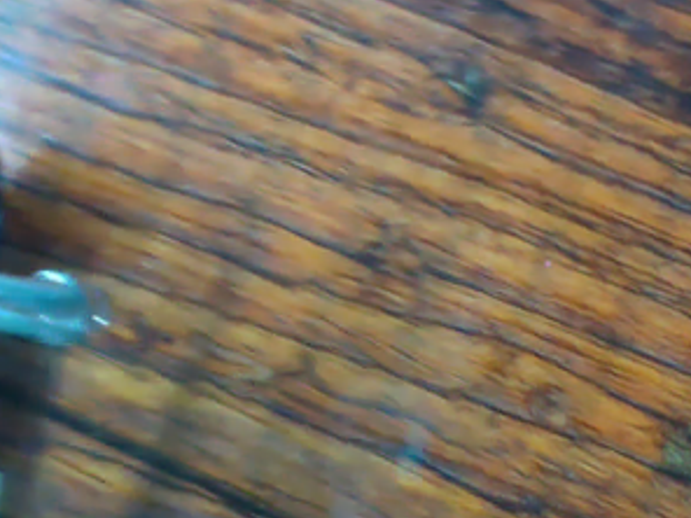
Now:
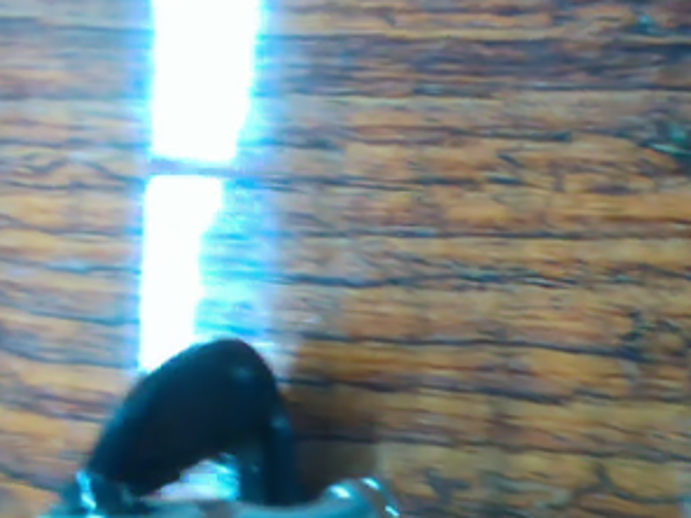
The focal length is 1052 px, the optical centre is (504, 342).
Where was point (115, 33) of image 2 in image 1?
out of view
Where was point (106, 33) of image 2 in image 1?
out of view
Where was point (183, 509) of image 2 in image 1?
out of view
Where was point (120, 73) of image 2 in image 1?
out of view
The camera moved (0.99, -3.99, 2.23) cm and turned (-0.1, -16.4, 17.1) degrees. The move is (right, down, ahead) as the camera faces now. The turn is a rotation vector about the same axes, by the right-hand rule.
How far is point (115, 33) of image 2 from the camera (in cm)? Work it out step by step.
In image 1: out of view, so can't triangulate
Depth ~ 45.2 cm
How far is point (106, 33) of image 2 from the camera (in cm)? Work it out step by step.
In image 1: out of view, so can't triangulate
Depth ~ 45.3 cm
